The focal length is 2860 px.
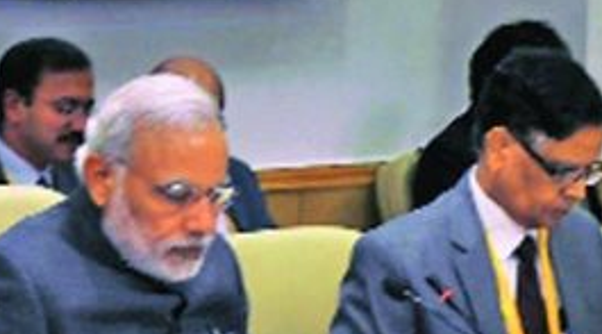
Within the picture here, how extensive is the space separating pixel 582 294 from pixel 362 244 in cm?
44

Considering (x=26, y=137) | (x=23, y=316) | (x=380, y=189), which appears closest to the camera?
(x=23, y=316)

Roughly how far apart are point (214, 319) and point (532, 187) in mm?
542

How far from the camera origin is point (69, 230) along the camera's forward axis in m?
4.18

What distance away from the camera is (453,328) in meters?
4.45

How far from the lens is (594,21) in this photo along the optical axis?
28.0 feet

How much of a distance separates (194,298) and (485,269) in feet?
1.61

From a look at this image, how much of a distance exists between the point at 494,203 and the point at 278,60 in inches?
131

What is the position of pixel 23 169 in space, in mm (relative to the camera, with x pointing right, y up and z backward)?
(-623, -5, -6414)

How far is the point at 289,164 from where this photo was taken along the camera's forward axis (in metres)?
7.86

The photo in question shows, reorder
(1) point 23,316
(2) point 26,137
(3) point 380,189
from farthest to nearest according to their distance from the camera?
(3) point 380,189
(2) point 26,137
(1) point 23,316

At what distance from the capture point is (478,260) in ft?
14.8

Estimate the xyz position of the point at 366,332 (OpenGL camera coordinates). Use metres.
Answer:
(0.10, -0.26, -4.44)

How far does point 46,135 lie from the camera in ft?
21.1

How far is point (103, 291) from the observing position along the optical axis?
415 cm

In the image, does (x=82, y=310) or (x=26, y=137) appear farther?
(x=26, y=137)

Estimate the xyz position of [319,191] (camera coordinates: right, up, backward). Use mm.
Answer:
(50, -69, -7870)

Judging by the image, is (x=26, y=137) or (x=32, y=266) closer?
(x=32, y=266)

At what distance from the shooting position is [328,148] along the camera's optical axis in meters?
8.00

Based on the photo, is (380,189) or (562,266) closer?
(562,266)

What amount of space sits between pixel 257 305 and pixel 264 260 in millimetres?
77

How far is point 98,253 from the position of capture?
4178 mm

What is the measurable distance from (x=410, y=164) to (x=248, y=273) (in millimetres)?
3325
